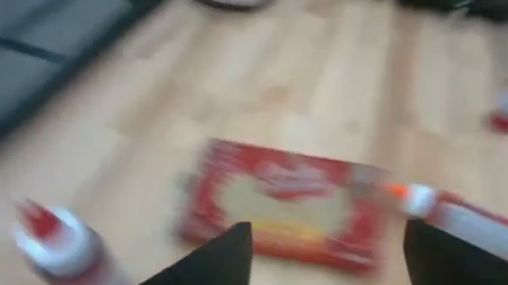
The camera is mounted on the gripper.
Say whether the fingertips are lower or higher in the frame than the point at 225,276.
The fingertips are higher in the frame.
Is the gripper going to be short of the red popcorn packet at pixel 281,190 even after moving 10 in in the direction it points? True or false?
false
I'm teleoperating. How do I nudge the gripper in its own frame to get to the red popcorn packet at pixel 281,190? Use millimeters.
Move 27 mm to the left, 66 mm down and 195 mm forward.
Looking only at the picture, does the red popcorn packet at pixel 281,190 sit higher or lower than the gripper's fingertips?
The red popcorn packet at pixel 281,190 is higher in the picture.
